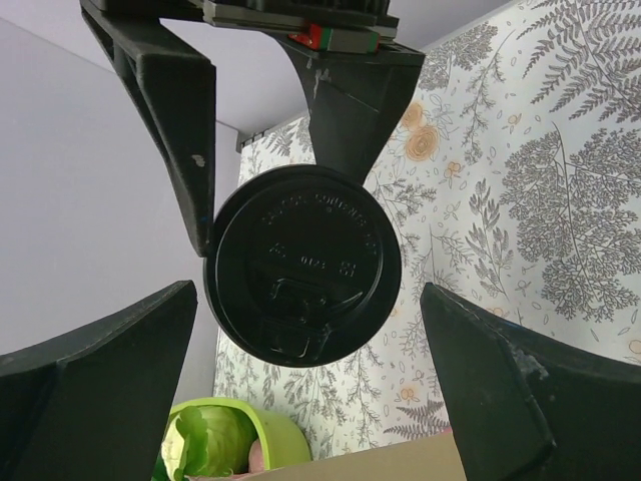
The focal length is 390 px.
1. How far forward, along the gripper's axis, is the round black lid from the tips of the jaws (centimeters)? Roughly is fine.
2
